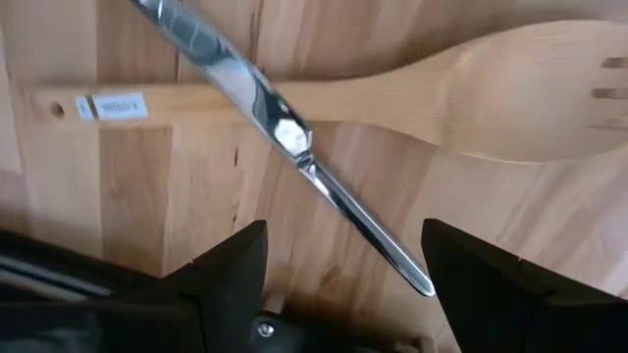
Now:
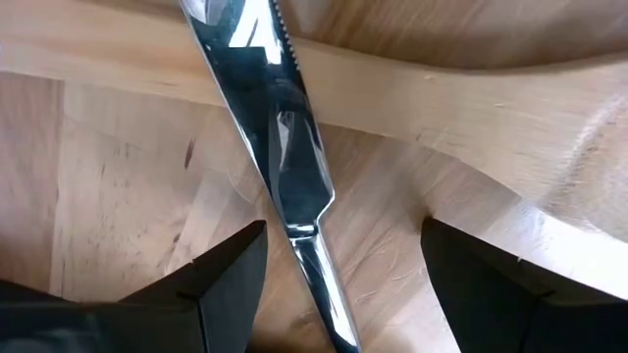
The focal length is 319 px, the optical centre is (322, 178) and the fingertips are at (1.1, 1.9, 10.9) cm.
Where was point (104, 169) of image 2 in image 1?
[192, 178]
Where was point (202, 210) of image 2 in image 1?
[247, 195]
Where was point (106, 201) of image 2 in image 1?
[193, 198]
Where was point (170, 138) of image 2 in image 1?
[225, 150]
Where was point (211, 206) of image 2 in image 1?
[252, 191]
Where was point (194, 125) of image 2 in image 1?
[236, 138]
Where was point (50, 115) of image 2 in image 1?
[165, 149]
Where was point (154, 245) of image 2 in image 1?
[221, 225]
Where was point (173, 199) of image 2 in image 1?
[230, 190]
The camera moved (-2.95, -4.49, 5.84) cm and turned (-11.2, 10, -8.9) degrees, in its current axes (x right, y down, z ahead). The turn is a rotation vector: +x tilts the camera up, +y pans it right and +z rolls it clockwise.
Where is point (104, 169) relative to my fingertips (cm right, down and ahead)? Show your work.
Match in image 1: (192, 178)
Lens distortion: small
Corrected for the turn = (192, 178) rotated by (11.2, -10, 8.9) degrees = (124, 84)
Disparity in y = 84 - 169 = -85 px
Pixels from centre = 84 - 178 = -94 px
Depth = (focal length * move down - pixels from centre * move ahead) / disparity = (319 * (-4.49) - (-94) * 5.84) / (-85) = (-1432.31 - (-548.96)) / (-85) = -883.35 / (-85) = 10.4 cm
Right of the camera = (x - centre x) * depth / focal length = (104 - 322) * 10.4 / 319 = -7.1 cm
Down from the camera = (y - centre y) * depth / focal length = (169 - 178) * 10.4 / 319 = -0.3 cm
From the fingertips = (right, down, depth) - fingertips = (-7.1, -0.3, 10.4) - (1.1, 1.9, 10.9) = (-8.2, -2.2, -0.5) cm
Between the fingers? no
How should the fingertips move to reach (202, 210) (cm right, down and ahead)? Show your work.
Match in image 1: (247, 195)
Lens distortion: small
Corrected for the turn = (247, 195) rotated by (11.2, -10, 8.9) degrees = (187, 114)
Disparity in y = 114 - 210 = -96 px
Pixels from centre = 114 - 178 = -64 px
Depth = (focal length * move down - pixels from centre * move ahead) / disparity = (319 * (-4.49) - (-64) * 5.84) / (-96) = (-1432.31 - (-373.76)) / (-96) = -1058.55 / (-96) = 11.0 cm
Right of the camera = (x - centre x) * depth / focal length = (202 - 322) * 11.0 / 319 = -4.1 cm
Down from the camera = (y - centre y) * depth / focal length = (210 - 178) * 11.0 / 319 = 1.1 cm
From the fingertips = (right, down, depth) - fingertips = (-4.1, 1.1, 11.0) - (1.1, 1.9, 10.9) = (-5.2, -0.8, 0.1) cm
Between the fingers? no
